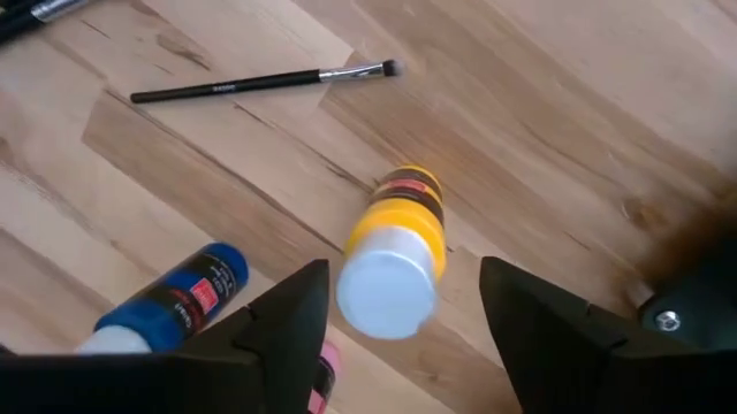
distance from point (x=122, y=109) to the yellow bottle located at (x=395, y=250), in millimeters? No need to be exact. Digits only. 190
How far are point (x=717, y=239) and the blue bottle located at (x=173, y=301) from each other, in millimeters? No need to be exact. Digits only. 249
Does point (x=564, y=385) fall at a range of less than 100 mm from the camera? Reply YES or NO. YES.
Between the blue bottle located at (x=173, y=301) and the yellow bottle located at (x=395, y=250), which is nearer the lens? yellow bottle
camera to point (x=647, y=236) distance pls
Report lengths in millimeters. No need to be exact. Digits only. 177
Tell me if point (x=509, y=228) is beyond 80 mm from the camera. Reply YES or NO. YES.
